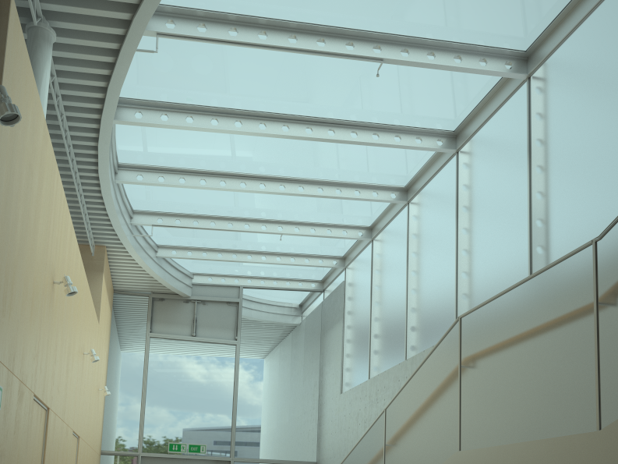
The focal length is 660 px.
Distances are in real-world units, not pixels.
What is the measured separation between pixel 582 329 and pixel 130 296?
12295 millimetres

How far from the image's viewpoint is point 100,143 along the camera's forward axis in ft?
27.3

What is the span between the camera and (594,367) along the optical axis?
11.1 ft

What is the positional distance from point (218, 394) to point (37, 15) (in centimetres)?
946

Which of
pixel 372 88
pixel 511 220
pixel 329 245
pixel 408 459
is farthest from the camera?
pixel 329 245

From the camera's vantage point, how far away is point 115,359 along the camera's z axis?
13964 mm

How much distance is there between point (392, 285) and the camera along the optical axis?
11200 mm

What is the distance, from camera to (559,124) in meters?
7.19

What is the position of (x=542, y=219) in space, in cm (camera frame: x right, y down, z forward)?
(238, -10, 713)

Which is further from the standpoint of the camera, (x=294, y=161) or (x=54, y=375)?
(x=294, y=161)

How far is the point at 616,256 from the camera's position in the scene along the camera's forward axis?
341 cm

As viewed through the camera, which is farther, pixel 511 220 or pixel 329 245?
pixel 329 245

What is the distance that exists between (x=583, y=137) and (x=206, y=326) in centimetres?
984

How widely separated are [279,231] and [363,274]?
187 cm

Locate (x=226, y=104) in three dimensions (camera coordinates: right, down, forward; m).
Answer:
(-1.01, -1.48, 8.69)

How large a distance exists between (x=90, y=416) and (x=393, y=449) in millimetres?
6439

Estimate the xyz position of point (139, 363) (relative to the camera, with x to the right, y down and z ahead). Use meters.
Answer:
(-3.66, 2.75, 14.06)

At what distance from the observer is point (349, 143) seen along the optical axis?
30.3 feet

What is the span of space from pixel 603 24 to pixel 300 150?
4.21m

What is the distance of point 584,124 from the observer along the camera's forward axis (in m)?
6.76

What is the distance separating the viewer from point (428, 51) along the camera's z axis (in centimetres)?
777

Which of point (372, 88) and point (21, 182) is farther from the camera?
point (372, 88)

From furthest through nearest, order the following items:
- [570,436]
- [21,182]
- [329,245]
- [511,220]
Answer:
[329,245] > [511,220] > [21,182] > [570,436]
